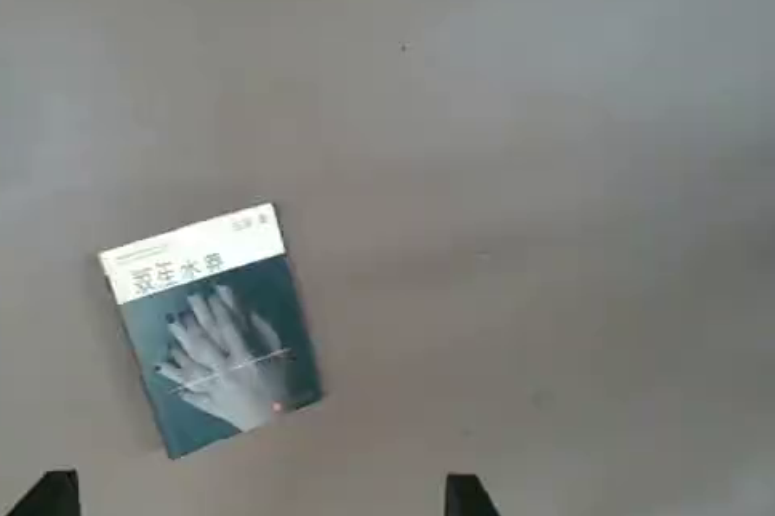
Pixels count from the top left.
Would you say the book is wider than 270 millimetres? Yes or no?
No.
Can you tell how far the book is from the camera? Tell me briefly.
588 millimetres, roughly.
